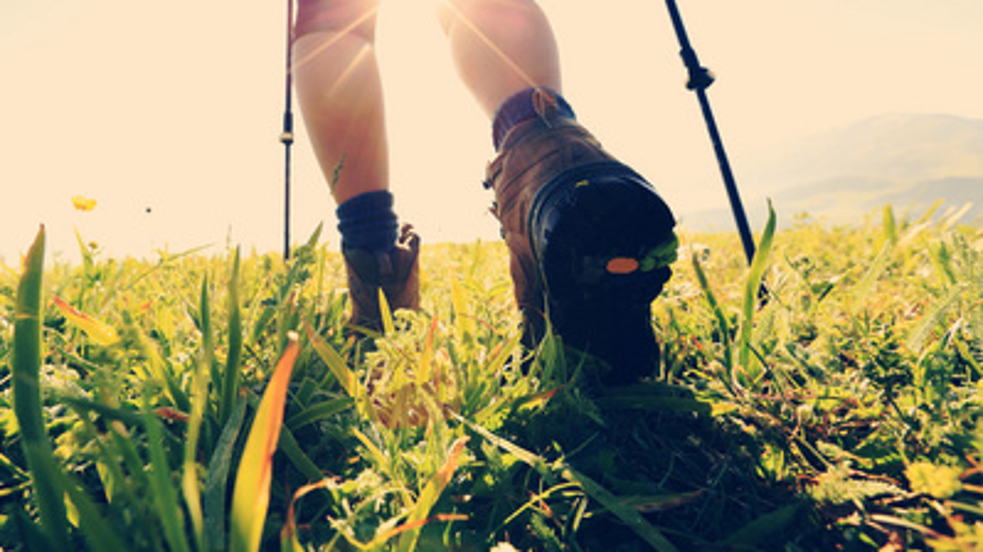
Q1. In the real world, how long is the hiking boot @ 582,242 in m? Leave out the unit.
A1. 0.287

Q2. Camera distance of the dark sock @ 528,109 in m? Leave out the unit.
A2. 0.738

Q3. How far away does the trekking pole @ 289,102 sit from the point where this was shot in m? Leave out the unit.
A3. 1.200

Q4. For this photo, is the pole shaft @ 700,92 or the hiking boot @ 582,242 closer to the camera?
A4. hiking boot

